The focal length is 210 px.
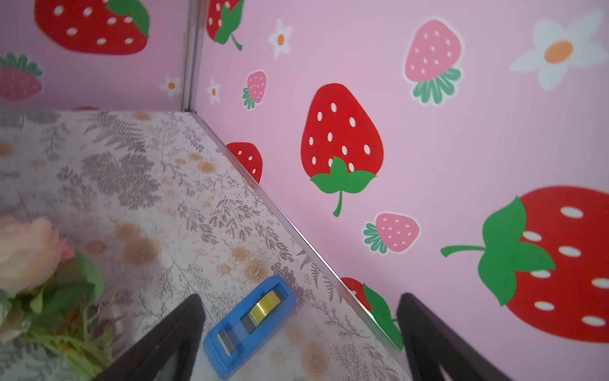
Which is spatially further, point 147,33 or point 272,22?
point 147,33

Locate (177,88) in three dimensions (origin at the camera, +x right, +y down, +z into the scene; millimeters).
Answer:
(-366, -273, 631)

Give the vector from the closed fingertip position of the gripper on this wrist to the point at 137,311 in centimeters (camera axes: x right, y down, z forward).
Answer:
(-20.4, 9.4, 16.9)

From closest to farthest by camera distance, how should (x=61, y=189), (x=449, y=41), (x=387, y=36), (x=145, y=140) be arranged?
1. (x=449, y=41)
2. (x=387, y=36)
3. (x=61, y=189)
4. (x=145, y=140)

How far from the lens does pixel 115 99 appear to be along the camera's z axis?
0.546 metres

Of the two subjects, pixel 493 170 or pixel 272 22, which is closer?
pixel 493 170

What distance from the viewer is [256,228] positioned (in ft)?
1.411

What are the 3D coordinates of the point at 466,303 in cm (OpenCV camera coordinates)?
(24.0, 15.6, 30.8)

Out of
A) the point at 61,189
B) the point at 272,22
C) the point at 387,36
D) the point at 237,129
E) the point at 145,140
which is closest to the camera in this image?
the point at 387,36

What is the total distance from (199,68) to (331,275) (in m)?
0.625

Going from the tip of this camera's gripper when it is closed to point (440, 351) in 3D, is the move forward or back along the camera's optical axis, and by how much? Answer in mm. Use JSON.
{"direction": "back", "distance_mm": 27}

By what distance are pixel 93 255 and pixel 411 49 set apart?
0.502 m

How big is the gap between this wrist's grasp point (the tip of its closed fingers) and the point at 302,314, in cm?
28.5

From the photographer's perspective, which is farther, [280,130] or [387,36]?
[280,130]

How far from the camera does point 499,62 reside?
0.777 ft

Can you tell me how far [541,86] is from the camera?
22.2 centimetres

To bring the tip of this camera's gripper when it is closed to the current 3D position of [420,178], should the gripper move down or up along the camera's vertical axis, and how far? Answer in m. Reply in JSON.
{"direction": "up", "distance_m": 0.063}

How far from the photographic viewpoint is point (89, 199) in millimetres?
339

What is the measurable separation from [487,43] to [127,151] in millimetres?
606

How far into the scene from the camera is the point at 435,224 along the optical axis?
31.3 cm

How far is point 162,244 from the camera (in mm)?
334

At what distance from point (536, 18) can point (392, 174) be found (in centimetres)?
20.8

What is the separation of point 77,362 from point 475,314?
471 millimetres

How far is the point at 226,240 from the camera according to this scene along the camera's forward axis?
0.382 m

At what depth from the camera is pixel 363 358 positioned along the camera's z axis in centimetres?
33.3

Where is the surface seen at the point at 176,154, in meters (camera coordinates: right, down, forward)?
(-0.284, -0.070, 0.487)

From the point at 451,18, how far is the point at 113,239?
0.526 m
